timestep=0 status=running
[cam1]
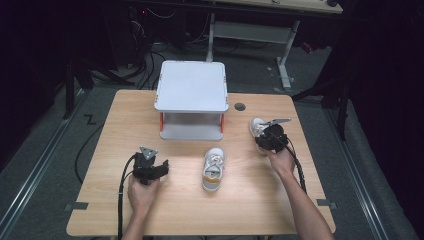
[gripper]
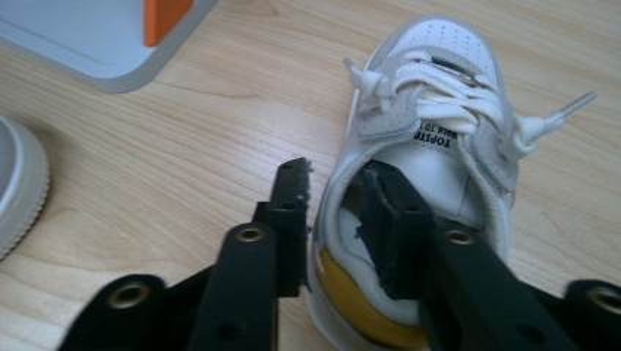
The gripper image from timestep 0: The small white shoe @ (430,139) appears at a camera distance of 9.4 centimeters.
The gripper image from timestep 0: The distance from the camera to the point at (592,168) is 16.4 centimeters.
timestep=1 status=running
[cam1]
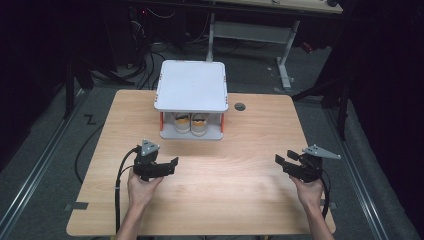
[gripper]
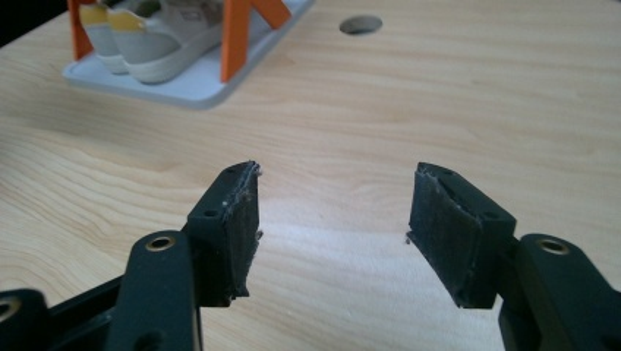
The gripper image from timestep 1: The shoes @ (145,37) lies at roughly 29.8 centimeters from the camera.
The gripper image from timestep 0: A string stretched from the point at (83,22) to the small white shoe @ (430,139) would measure 20.7 centimeters.
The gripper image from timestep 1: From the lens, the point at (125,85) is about 34.3 centimeters away.
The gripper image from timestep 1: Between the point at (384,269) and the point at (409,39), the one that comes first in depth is the point at (384,269).
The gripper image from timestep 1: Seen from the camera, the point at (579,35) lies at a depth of 29.1 centimeters.
